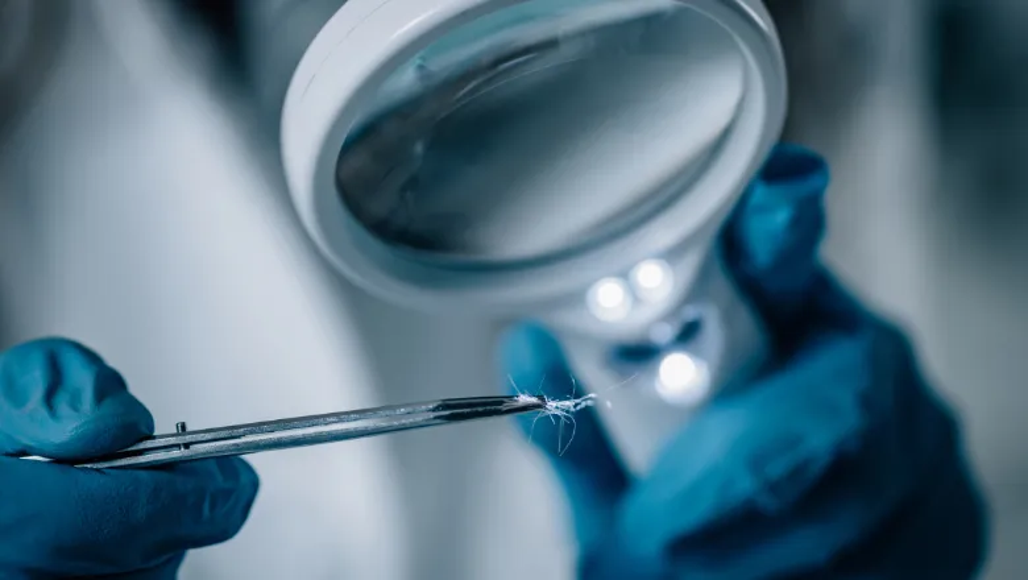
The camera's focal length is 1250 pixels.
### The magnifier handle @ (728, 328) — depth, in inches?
10.9 inches

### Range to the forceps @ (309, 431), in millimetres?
207 millimetres

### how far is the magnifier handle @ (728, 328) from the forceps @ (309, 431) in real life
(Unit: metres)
0.108 metres

